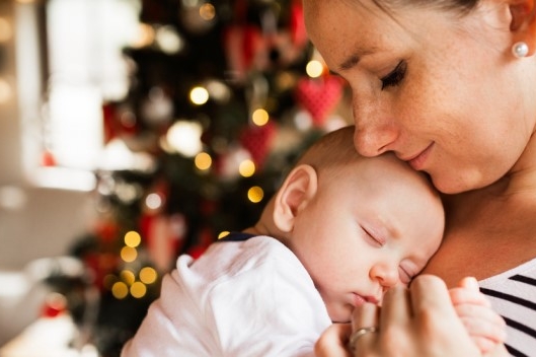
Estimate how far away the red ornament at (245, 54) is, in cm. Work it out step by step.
Opposite edges: (243, 25), (243, 77)
True size ≈ 20.1 cm
Size in pixels = 77 - 25 = 52 px
Focal length ≈ 730 px
Distance = focal length × true size / size in pixels = 730 × 20.1 / 52 = 282.2 cm
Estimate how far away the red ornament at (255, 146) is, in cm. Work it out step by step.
Opposite edges: (257, 125), (257, 165)
True size ≈ 15.5 cm
Size in pixels = 165 - 125 = 40 px
Distance = focal length × true size / size in pixels = 730 × 15.5 / 40 = 282.9 cm
